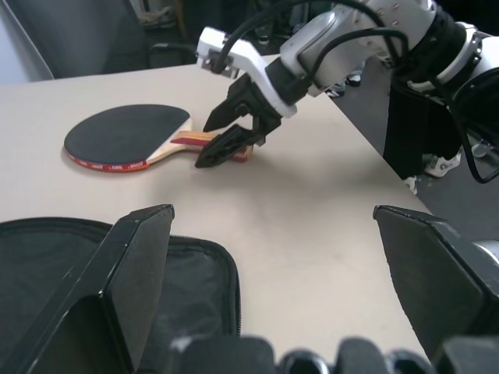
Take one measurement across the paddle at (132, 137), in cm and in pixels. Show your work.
True size ~ 16.0 cm
Opposite edges: (66, 150), (192, 126)
Size in pixels = sqrt((192 - 66)**2 + (150 - 126)**2) = 128 px
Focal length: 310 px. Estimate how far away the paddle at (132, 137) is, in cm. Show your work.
Distance = focal length * true size / size in pixels = 310 * 16.0 / 128 = 38.8 cm
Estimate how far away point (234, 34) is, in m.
0.264
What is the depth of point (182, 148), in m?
0.384
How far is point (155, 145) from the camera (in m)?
0.380
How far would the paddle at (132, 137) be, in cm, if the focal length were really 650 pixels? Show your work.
Distance = focal length * true size / size in pixels = 650 * 16.0 / 128 = 81.2 cm
